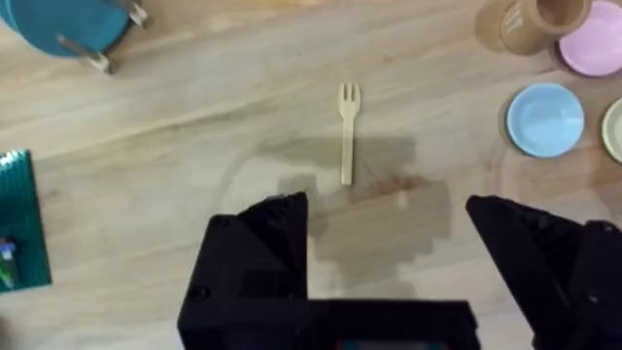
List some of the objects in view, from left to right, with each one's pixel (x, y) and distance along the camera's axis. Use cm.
1. green ridged tray: [20, 223]; 41.4 cm
2. light blue plate: [94, 25]; 37.6 cm
3. beige fork: [349, 95]; 39.8 cm
4. brown cup: [528, 27]; 34.4 cm
5. light blue plate: [544, 120]; 38.6 cm
6. pink plate: [595, 49]; 38.1 cm

